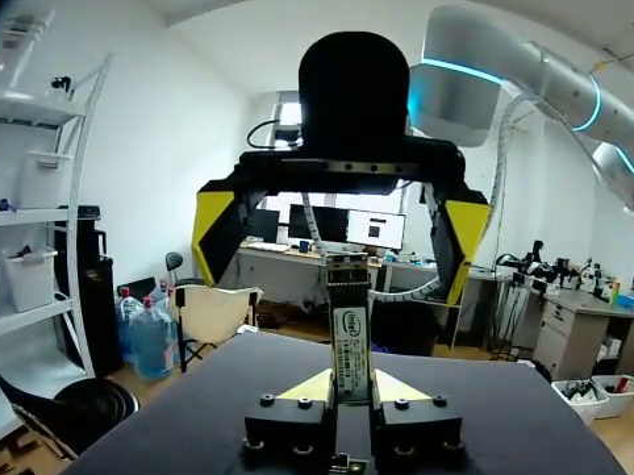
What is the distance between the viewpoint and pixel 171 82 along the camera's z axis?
191.9 cm

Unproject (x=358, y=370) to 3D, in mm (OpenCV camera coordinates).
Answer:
(15, 50, 96)

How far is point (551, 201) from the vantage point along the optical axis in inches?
85.18

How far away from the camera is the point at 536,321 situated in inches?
62.84

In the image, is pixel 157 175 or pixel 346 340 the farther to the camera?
pixel 157 175

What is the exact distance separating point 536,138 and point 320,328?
10.701ft

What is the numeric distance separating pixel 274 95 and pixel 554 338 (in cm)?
380.6

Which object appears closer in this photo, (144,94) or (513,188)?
(144,94)

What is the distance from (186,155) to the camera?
7.717ft

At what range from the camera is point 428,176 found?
5.94 inches

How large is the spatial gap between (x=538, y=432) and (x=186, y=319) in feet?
4.697

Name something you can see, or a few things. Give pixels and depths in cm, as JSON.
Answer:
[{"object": "optical module", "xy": [347, 328], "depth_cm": 9.8}]

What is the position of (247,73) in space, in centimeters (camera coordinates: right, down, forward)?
(-81.3, -183.2, 262.8)

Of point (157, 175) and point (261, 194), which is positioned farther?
point (157, 175)

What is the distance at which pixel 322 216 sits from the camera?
2.764 metres

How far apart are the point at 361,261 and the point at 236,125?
334.1 cm

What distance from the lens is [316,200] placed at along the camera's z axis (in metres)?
3.165

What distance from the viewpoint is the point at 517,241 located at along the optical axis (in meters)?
2.448
